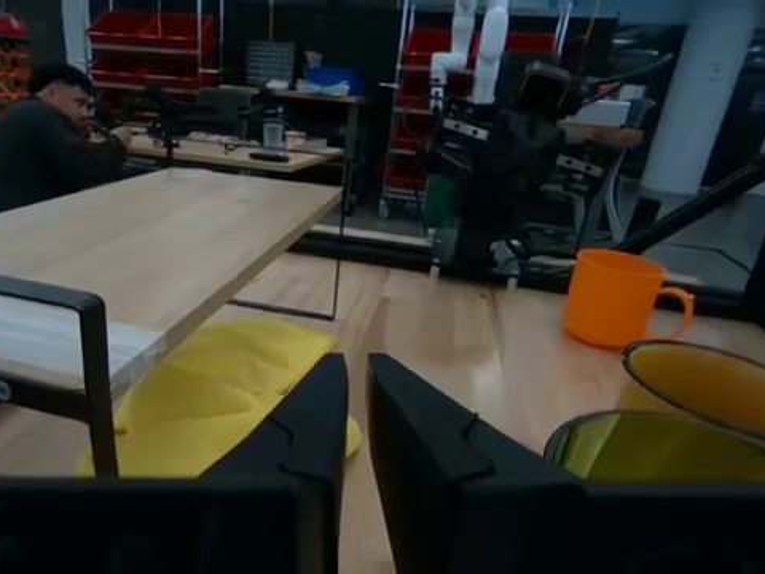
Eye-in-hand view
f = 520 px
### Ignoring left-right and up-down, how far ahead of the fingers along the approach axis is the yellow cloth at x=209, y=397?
about 19.9 cm

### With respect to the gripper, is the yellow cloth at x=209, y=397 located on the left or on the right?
left

